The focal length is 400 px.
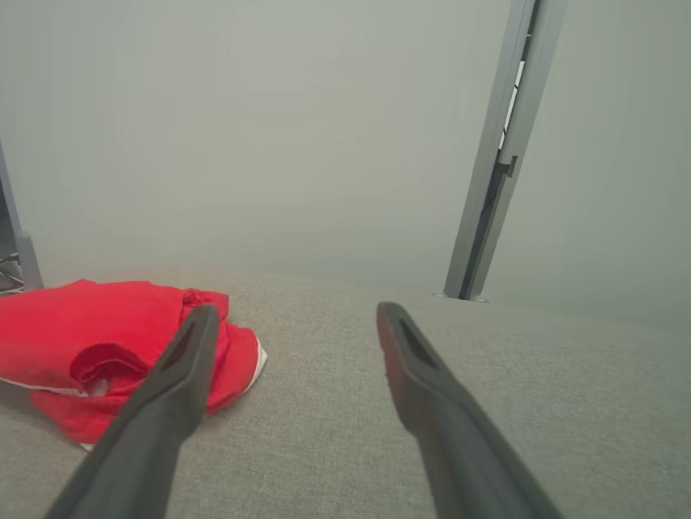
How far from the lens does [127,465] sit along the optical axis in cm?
5.7

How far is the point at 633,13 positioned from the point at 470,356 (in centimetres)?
56.4

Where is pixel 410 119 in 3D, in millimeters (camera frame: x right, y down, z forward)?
(101, -222, 660)

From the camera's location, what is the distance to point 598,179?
2.194 ft

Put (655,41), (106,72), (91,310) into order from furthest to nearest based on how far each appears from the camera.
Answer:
1. (106,72)
2. (655,41)
3. (91,310)

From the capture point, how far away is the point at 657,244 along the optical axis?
2.267ft

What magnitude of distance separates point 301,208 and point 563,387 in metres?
0.520

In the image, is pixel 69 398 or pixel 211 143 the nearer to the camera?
pixel 69 398

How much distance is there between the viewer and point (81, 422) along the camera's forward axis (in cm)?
21.2

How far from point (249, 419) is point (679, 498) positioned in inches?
10.40

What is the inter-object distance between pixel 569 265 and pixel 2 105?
3.651 ft

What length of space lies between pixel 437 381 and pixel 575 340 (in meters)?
0.391

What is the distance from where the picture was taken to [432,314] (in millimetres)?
423

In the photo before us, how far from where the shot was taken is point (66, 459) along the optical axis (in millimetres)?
207

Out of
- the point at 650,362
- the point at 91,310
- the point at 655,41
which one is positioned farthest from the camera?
the point at 655,41

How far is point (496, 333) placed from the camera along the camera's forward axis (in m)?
0.397

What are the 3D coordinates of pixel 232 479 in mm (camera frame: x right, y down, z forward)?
(-64, 124, 210)

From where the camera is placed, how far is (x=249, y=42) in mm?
641

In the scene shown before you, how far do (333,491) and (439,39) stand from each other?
2.044 ft

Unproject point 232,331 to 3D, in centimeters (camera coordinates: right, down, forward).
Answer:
(-9.2, 5.8, 31.2)

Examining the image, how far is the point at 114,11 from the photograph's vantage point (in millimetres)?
642

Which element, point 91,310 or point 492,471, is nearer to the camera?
point 492,471
